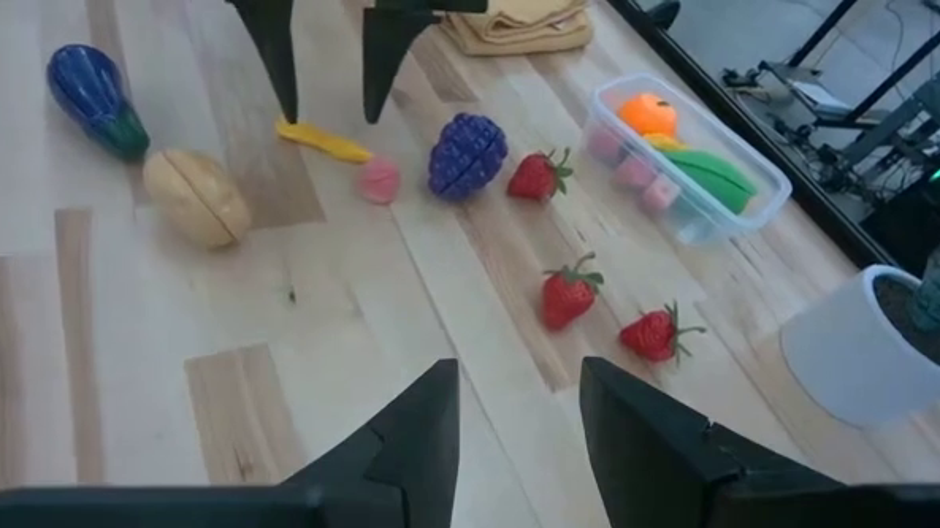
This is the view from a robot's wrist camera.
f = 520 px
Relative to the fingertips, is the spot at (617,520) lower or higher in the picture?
The spot at (617,520) is lower in the picture.

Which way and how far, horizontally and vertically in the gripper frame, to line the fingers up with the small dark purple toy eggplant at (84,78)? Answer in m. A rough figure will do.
Go 0.22 metres left and 0.07 metres up.

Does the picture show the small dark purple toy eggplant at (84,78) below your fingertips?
No.

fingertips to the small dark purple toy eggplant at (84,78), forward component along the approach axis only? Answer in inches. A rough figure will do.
8 inches more.

